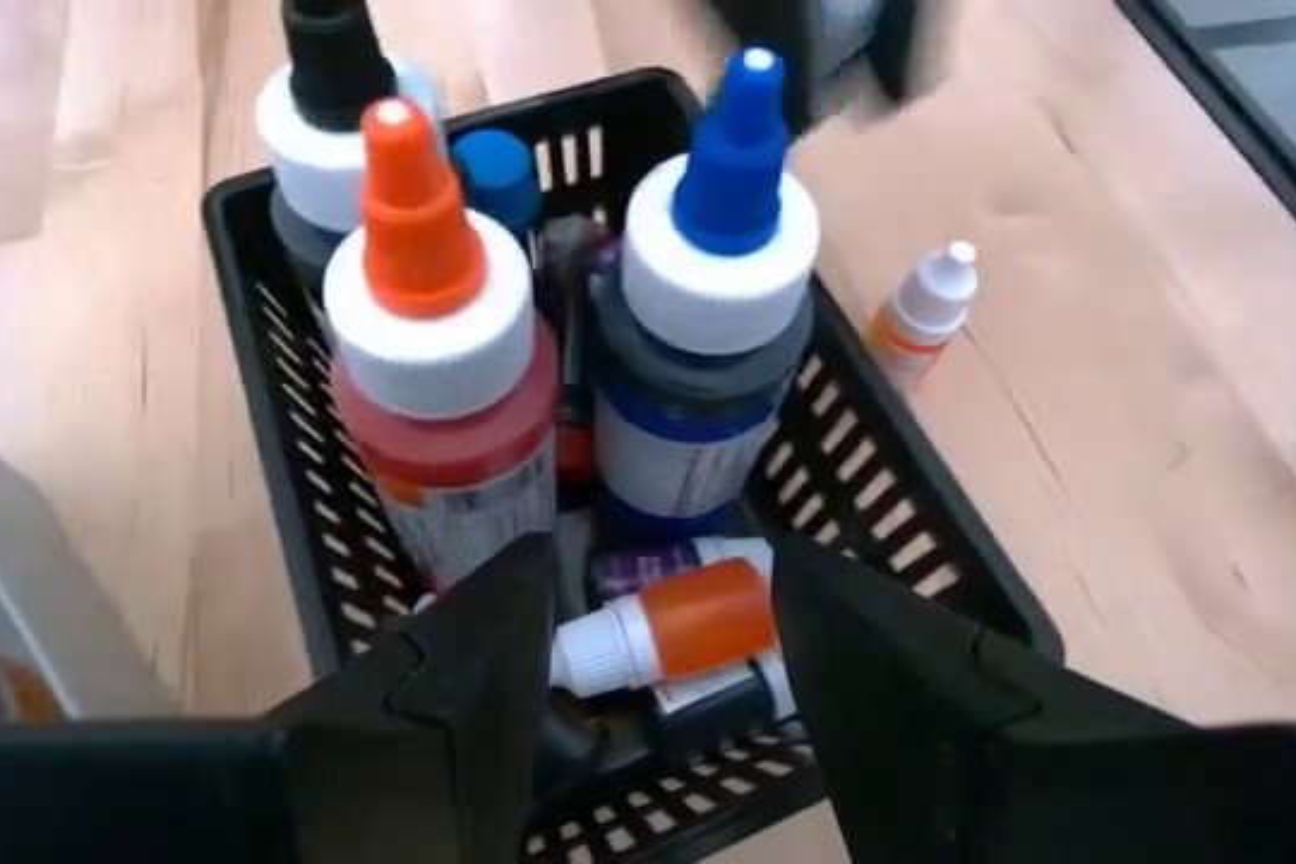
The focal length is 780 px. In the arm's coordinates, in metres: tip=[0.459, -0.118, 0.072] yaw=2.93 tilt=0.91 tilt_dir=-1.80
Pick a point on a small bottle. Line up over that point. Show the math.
Small bottle: at (918, 320)
Where the gripper would land: (648, 659)
Offset right in the picture: about 0.066 m
Offset up in the picture: about 0.079 m
Picture right, in the arm's axes = (cos(yaw), sin(yaw)) = (cos(2.93), sin(2.93)) = (-0.978, 0.210)
Picture up, in the arm's axes = (-sin(yaw), cos(yaw)) = (-0.210, -0.978)
Move = offset right * picture right + offset up * picture up = 0.066 * (-0.978, 0.210) + 0.079 * (-0.210, -0.978) = (-0.081, -0.063) m
Goal = tip + move = (0.459, -0.118) + (-0.081, -0.063) = (0.378, -0.181) m
Length of the move = sqrt((-0.081)^2 + (-0.063)^2) = 0.103 m
Lined up before moving (within 0.02 m)? 0.103 >= 0.02, so no
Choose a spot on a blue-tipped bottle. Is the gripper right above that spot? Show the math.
Blue-tipped bottle: at (704, 313)
Where the gripper would land: (648, 659)
Offset right in the picture: about 0.004 m
Offset up in the picture: about 0.028 m
Picture right, in the arm's axes = (cos(yaw), sin(yaw)) = (cos(2.93), sin(2.93)) = (-0.978, 0.210)
Picture up, in the arm's axes = (-sin(yaw), cos(yaw)) = (-0.210, -0.978)
Move = offset right * picture right + offset up * picture up = 0.004 * (-0.978, 0.210) + 0.028 * (-0.210, -0.978) = (-0.010, -0.027) m
Goal = tip + move = (0.459, -0.118) + (-0.010, -0.027) = (0.449, -0.145) m
Length of the move = sqrt((-0.010)^2 + (-0.027)^2) = 0.029 m
Lined up (within 0.02 m)? 0.029 >= 0.02, so no
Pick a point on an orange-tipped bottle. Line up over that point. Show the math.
Orange-tipped bottle: at (442, 385)
Where the gripper would land: (648, 659)
Offset right in the picture: about -0.030 m
Offset up in the picture: about 0.015 m
Picture right, in the arm's axes = (cos(yaw), sin(yaw)) = (cos(2.93), sin(2.93)) = (-0.978, 0.210)
Picture up, in the arm's axes = (-sin(yaw), cos(yaw)) = (-0.210, -0.978)
Move = offset right * picture right + offset up * picture up = -0.030 * (-0.978, 0.210) + 0.015 * (-0.210, -0.978) = (0.026, -0.021) m
Goal = tip + move = (0.459, -0.118) + (0.026, -0.021) = (0.485, -0.139) m
Length of the move = sqrt(0.026^2 + (-0.021)^2) = 0.033 m
Lined up before moving (within 0.02 m)? 0.033 >= 0.02, so no
